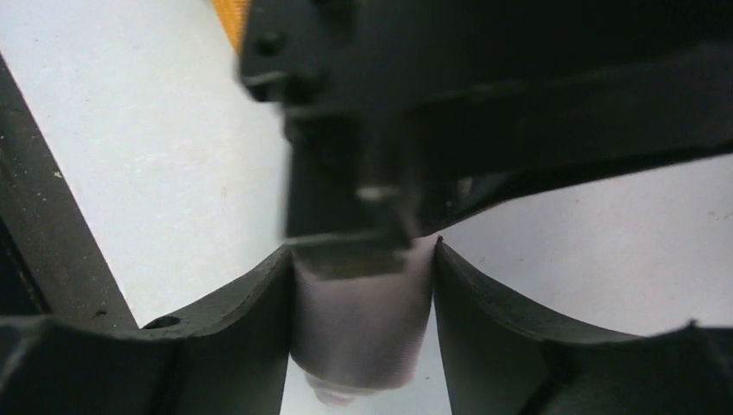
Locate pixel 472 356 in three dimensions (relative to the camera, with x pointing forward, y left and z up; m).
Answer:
(0.089, -0.025, -0.036)

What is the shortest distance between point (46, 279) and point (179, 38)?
107mm

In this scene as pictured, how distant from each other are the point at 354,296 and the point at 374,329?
0.013 m

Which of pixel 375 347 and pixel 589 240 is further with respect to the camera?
pixel 589 240

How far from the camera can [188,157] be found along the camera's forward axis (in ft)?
0.471

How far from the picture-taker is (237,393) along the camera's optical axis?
74 mm

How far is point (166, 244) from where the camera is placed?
145 millimetres

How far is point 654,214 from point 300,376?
0.653 feet

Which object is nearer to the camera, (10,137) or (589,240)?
(10,137)

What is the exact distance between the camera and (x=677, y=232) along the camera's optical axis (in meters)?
0.202

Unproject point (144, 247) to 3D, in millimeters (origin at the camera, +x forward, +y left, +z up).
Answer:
(143, 85, -15)

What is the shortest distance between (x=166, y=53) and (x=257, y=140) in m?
0.045

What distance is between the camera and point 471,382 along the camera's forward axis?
3.51 inches

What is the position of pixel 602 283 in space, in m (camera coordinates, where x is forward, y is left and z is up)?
(0.193, -0.123, -0.040)

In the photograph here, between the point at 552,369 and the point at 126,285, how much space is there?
0.489 ft

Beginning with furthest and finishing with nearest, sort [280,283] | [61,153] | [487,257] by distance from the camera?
[487,257], [61,153], [280,283]

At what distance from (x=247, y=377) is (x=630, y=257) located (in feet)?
0.664

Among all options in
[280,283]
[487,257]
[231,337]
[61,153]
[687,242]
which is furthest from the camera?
[687,242]

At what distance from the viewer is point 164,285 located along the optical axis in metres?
0.146

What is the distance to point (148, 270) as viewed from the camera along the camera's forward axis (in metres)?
0.144

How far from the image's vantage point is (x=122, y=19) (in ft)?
0.441

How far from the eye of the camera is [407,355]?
12.4 cm

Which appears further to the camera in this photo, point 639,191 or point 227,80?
point 639,191
